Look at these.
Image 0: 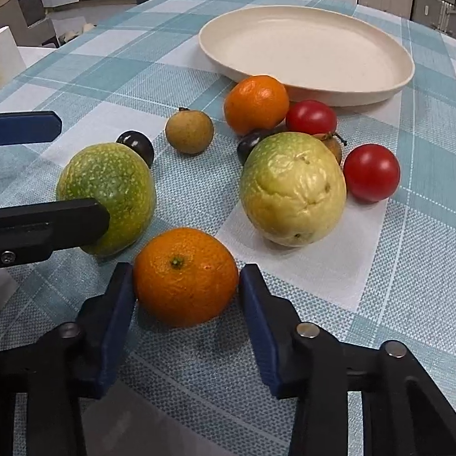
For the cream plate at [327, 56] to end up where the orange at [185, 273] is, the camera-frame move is 15 cm left, 17 cm down and 16 cm back.
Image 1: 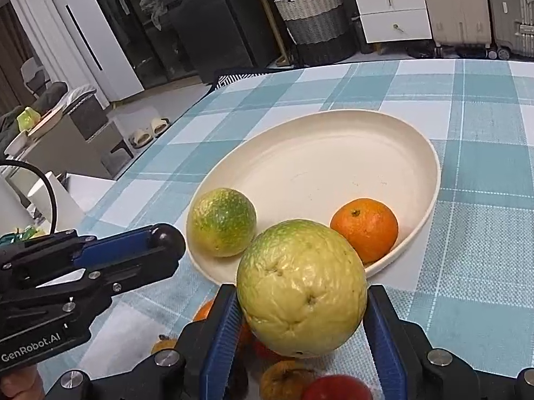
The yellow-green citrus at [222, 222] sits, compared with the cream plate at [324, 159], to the left in the photo.
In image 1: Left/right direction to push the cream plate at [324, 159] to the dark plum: left.
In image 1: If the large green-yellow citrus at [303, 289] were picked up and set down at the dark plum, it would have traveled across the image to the left.
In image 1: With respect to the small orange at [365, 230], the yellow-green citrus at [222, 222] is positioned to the left in the frame.
